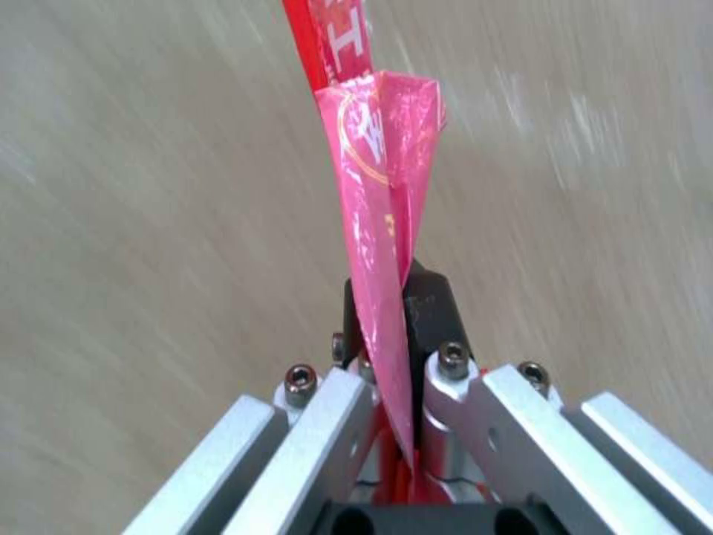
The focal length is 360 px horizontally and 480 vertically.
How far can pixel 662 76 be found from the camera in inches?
11.13

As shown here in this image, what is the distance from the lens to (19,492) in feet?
0.725

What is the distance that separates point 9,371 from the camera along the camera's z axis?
241 mm

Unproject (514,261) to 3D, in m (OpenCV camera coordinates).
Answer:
(0.108, -0.003, 0.247)

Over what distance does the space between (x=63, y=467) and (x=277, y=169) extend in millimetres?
200

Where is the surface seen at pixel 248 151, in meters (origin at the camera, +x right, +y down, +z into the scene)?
(-0.085, -0.067, 0.280)

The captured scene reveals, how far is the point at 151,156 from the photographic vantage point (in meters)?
0.283

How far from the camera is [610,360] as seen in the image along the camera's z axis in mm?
227

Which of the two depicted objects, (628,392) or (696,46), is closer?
(628,392)

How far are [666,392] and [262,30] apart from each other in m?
0.359

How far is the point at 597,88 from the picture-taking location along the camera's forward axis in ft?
0.926

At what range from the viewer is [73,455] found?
22.5 cm

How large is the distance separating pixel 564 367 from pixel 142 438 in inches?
10.58

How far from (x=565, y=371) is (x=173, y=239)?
0.276 metres

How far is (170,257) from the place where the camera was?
0.259 m

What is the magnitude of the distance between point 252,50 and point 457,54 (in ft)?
0.567

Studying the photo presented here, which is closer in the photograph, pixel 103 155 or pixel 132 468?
pixel 132 468

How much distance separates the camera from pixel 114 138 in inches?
11.43

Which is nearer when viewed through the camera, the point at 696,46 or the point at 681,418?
the point at 681,418

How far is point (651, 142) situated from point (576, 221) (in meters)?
0.080

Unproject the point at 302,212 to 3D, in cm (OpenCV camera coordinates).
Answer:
(-4.0, -3.0, 26.4)
